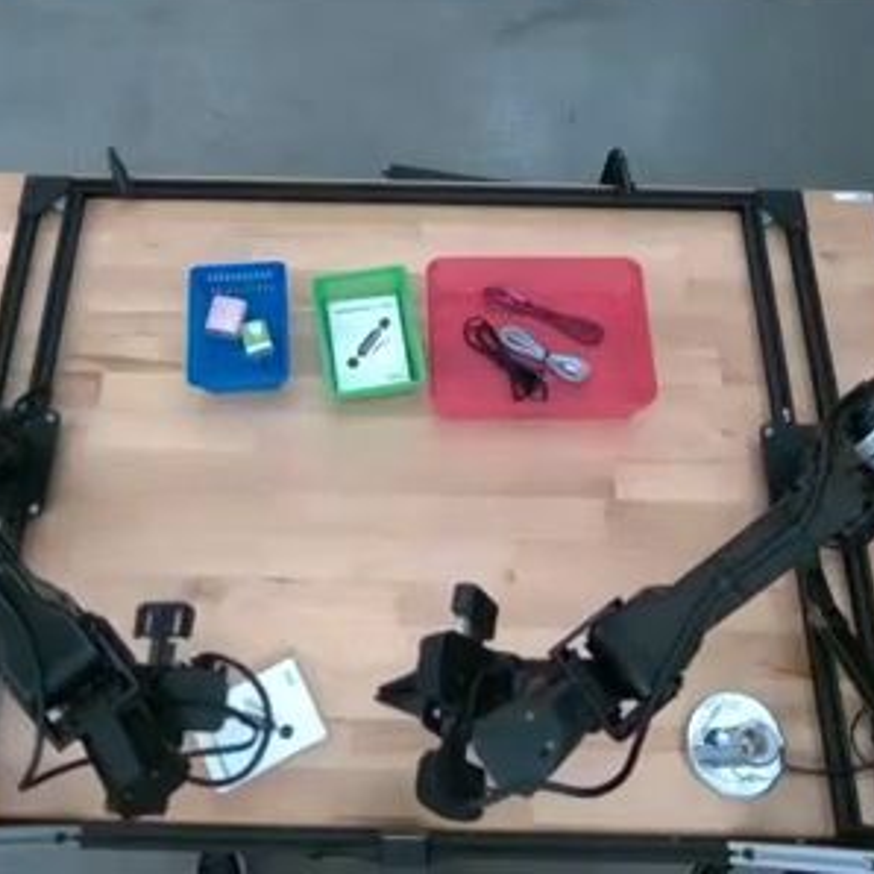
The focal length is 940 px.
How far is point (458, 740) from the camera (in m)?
0.763
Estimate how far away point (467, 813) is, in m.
0.742
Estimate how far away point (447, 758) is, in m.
0.737
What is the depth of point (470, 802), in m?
0.745
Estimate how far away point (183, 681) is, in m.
0.811
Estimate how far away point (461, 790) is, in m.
0.737
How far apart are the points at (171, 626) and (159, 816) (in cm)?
15.9
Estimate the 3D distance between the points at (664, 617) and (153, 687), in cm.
43.2
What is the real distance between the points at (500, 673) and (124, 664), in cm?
29.6
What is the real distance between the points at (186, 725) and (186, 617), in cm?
10.6
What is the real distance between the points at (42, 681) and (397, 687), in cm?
30.0
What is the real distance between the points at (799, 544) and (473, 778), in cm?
32.1
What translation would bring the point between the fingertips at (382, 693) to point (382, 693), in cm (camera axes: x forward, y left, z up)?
-0.9, 0.0, 0.3
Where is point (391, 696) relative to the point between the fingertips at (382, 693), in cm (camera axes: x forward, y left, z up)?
-1.8, -0.8, 0.4
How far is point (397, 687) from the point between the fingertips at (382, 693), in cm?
2.4
